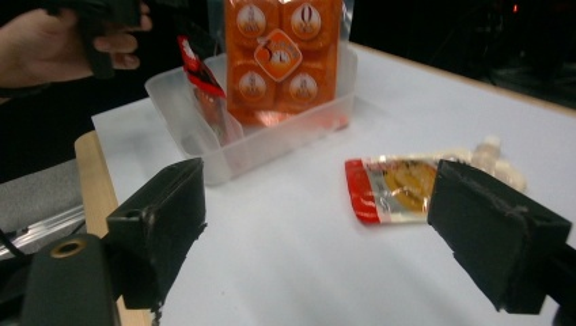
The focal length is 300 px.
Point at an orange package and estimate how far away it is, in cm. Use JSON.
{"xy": [283, 33], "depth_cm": 36.4}
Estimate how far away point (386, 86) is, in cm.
47.1
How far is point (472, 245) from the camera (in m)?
0.078
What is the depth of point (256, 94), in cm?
39.7
